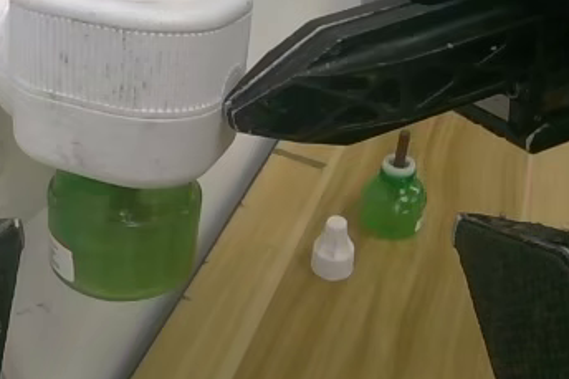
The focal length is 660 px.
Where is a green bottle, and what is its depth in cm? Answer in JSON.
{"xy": [119, 240], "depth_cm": 17.5}
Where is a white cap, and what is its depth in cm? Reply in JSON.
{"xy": [333, 249], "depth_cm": 42.0}
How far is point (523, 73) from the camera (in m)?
0.155
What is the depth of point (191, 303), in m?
0.422
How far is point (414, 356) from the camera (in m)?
0.375
